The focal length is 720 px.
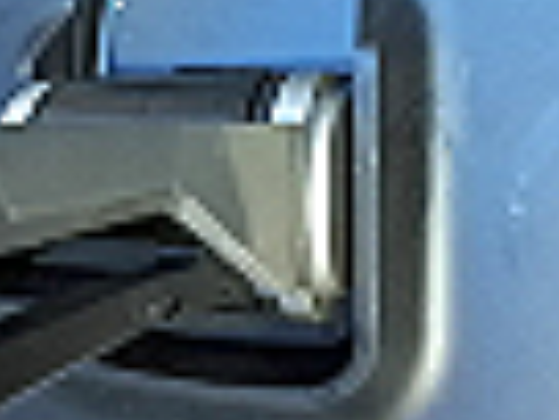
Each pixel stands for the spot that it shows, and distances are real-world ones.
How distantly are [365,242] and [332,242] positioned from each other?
2.4 cm

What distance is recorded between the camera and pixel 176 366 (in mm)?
424

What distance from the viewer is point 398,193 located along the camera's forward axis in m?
0.402

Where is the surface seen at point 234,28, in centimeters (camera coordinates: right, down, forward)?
(-2.9, -11.7, 45.6)

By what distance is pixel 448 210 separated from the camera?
39.6 centimetres

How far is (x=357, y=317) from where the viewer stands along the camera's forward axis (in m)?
0.388

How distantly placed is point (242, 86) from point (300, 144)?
0.159 ft

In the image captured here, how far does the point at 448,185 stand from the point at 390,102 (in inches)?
2.13

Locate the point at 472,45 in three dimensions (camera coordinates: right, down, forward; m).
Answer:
(0.102, -0.088, 0.389)

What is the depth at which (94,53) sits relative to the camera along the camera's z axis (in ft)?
1.525

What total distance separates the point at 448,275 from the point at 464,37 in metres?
0.128

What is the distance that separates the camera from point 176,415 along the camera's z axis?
0.444 m

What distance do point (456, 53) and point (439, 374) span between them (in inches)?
6.78

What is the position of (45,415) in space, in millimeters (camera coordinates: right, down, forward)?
(-154, 135, 468)

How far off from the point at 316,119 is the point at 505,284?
0.438 ft

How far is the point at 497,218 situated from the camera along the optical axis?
0.389m

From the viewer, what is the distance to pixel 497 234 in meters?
0.390

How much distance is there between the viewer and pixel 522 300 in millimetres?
388
